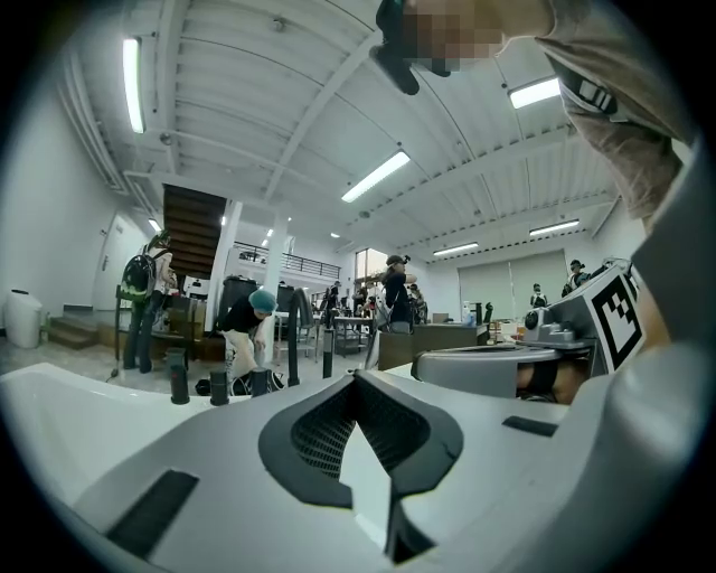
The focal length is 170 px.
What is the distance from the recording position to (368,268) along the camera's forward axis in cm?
494.7

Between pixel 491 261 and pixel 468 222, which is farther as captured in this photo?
pixel 491 261

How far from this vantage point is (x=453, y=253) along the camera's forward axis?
4640mm

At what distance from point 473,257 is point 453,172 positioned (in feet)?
11.376

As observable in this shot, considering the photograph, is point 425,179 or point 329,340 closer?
point 329,340

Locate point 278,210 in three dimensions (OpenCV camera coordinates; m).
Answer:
(-1.464, -1.358, 2.695)

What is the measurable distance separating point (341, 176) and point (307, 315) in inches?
104.26

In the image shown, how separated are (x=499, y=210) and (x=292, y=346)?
13.375 feet

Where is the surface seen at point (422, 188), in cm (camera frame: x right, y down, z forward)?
(97.6, -153.4, 232.4)

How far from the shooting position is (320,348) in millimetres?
3333

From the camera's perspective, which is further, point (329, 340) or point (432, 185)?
point (432, 185)

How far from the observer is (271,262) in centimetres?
254.8

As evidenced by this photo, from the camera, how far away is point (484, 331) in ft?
4.102

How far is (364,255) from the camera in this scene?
16.260 ft

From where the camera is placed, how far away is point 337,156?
191.7 cm

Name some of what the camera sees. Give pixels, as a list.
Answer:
- dark staircase (192, 228)
- teal cap (262, 300)

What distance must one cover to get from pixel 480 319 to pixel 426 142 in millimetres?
2077

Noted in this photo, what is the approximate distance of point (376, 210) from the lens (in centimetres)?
304.1
